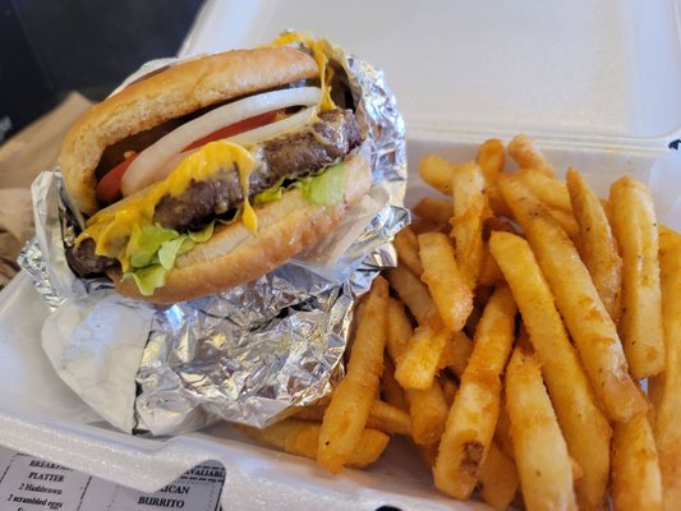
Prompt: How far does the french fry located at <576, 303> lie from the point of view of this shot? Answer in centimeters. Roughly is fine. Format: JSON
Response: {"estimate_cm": 36}

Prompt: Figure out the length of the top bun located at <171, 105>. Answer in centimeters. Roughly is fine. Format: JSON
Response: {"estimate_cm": 10}

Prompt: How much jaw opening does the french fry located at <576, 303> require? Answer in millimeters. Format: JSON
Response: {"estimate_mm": 15}

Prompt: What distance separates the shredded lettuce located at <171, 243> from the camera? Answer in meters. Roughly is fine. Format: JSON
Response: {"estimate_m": 0.35}

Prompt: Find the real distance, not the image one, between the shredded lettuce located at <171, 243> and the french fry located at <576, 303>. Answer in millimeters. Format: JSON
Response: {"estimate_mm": 150}

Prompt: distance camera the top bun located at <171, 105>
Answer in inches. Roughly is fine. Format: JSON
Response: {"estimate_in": 14}

